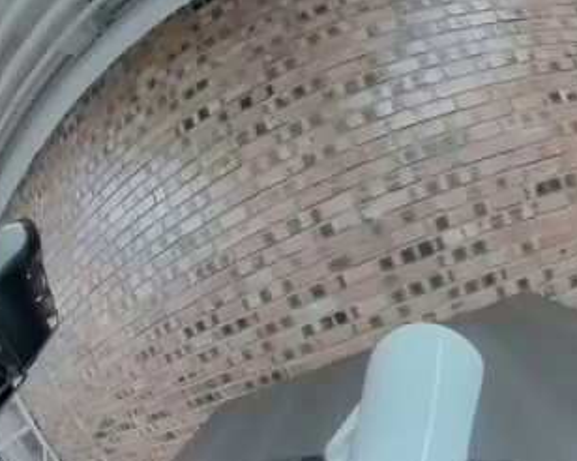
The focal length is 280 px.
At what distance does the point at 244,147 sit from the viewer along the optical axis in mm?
1088

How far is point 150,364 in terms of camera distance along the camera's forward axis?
1.286 m

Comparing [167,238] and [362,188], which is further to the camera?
[167,238]

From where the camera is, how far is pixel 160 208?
4.016ft

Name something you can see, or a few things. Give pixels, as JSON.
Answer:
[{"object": "white spray bottle", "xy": [398, 446]}]

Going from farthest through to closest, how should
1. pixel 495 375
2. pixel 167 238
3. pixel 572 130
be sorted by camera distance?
pixel 167 238
pixel 572 130
pixel 495 375

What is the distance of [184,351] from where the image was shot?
1204 mm

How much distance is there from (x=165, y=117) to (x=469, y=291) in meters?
1.345

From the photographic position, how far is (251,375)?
1.090 meters

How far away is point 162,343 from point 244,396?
1.650 ft

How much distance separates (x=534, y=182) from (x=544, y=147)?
0.446ft

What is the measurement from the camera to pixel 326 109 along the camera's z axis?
0.986m

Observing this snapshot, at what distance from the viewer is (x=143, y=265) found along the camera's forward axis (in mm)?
1265

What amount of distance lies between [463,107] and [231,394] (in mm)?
1422

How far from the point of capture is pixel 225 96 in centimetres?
112.1

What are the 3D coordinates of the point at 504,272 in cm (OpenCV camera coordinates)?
(70.9, 10.4, 75.6)

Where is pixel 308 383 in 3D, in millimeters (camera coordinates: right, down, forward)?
(38, 466, 804)

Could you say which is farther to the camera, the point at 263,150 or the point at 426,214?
the point at 263,150
